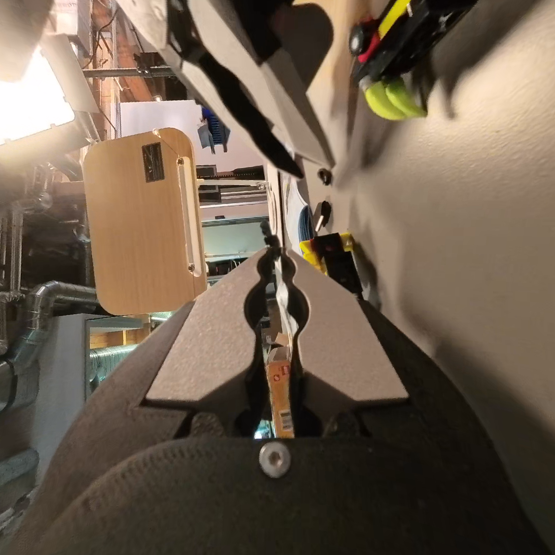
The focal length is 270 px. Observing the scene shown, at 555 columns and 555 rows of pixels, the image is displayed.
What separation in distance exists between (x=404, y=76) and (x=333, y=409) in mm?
119

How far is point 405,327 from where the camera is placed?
116 millimetres

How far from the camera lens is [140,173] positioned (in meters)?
0.510

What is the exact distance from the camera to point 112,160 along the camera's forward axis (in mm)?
520

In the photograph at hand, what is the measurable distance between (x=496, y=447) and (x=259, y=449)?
0.072m

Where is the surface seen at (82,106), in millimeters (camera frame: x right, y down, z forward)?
(-571, -501, 786)

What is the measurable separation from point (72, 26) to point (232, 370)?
220.68 inches

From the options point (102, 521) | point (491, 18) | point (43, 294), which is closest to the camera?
point (102, 521)

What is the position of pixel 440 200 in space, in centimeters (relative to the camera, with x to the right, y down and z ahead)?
(5.4, -2.6, 8.8)

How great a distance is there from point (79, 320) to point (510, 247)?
10.789 ft

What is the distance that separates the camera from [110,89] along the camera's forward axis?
4.929m

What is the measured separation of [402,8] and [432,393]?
0.101 meters

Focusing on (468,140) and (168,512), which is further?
(468,140)

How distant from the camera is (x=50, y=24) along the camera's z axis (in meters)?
3.510

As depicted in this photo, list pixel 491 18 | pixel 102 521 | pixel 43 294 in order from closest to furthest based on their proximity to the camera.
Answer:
pixel 102 521, pixel 491 18, pixel 43 294

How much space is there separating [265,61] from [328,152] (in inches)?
2.10

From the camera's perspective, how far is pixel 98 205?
1.736 feet

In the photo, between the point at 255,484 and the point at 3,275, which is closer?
the point at 255,484

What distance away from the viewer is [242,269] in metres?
0.113

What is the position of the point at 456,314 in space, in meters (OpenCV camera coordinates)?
(0.058, 0.012, 0.086)

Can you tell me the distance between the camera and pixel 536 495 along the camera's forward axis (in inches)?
2.60

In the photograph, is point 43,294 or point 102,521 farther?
point 43,294

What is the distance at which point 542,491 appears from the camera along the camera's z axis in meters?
0.064
